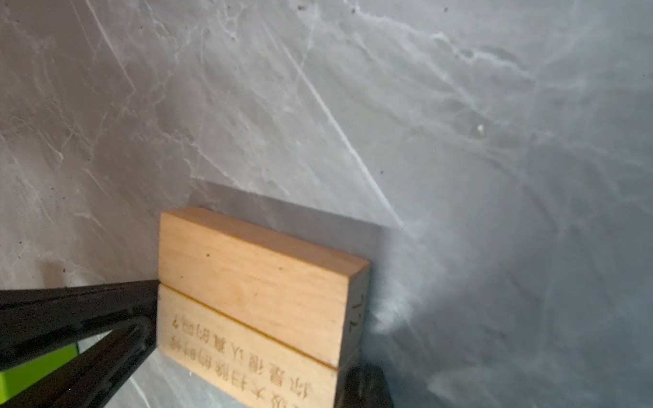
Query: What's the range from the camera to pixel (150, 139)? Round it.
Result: 14 centimetres
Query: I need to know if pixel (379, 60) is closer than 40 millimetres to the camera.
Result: no
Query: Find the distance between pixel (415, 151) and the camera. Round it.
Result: 8 centimetres
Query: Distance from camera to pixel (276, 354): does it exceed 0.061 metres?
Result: yes
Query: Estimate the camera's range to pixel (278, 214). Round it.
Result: 11 centimetres
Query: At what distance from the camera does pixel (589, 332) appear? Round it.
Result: 7 centimetres
